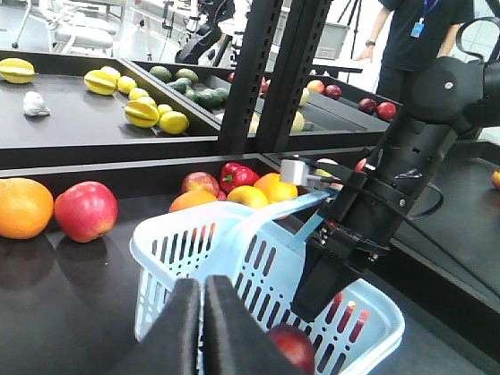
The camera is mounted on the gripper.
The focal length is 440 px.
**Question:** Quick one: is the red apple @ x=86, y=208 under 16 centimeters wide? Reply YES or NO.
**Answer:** YES

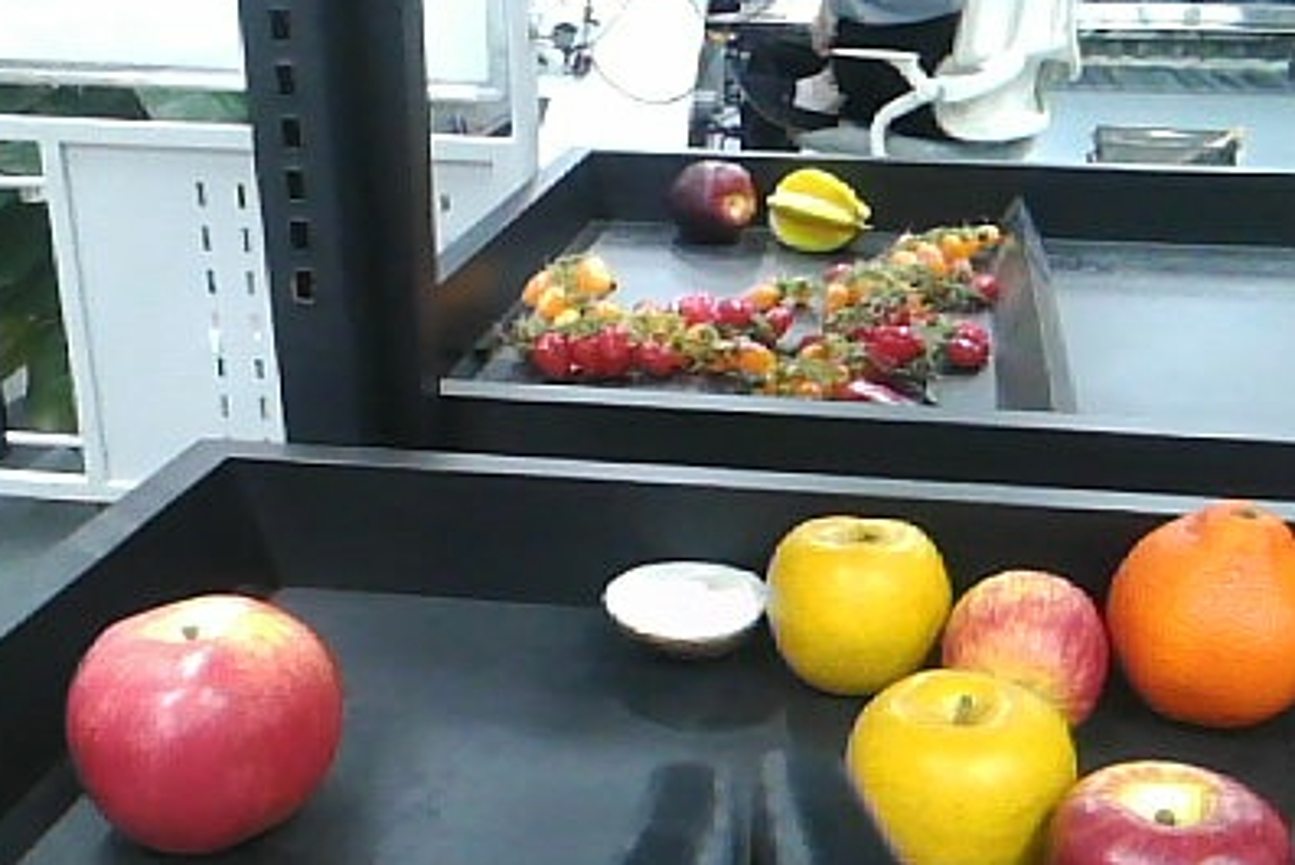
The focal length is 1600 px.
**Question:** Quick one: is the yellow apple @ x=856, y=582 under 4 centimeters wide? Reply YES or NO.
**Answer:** NO

